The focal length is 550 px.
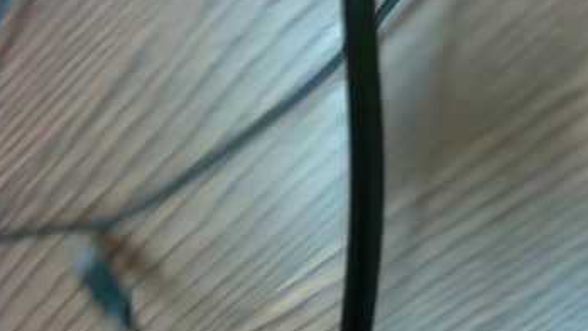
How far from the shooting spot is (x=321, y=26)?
230 mm

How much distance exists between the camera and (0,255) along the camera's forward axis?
28.0cm

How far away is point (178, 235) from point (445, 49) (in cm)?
14.5

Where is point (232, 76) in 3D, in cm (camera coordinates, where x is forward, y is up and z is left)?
(24.1, 3.7, 2.5)

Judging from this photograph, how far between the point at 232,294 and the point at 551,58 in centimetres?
17.5

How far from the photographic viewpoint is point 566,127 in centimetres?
21.6

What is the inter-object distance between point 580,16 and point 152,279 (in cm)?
22.0

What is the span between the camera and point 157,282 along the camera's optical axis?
0.27m

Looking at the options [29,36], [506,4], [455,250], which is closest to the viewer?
[506,4]

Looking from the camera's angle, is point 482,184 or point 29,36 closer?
point 482,184

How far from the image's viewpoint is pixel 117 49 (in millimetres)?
249

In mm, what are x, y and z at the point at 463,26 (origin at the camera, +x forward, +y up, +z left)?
(218, 56, -68)

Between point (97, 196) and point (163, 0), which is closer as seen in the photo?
point (163, 0)

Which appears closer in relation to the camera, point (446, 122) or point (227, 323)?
point (446, 122)

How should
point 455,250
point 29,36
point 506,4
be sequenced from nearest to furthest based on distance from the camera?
point 506,4, point 455,250, point 29,36

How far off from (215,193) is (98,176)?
0.06 m

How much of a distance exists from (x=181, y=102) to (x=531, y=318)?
183 mm

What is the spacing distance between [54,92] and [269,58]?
98 mm

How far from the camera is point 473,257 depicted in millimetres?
233

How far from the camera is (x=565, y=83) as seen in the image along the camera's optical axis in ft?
0.70

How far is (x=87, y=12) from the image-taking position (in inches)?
9.79

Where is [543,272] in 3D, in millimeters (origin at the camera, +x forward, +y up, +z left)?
(228, -47, -110)

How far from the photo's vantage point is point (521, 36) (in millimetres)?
214
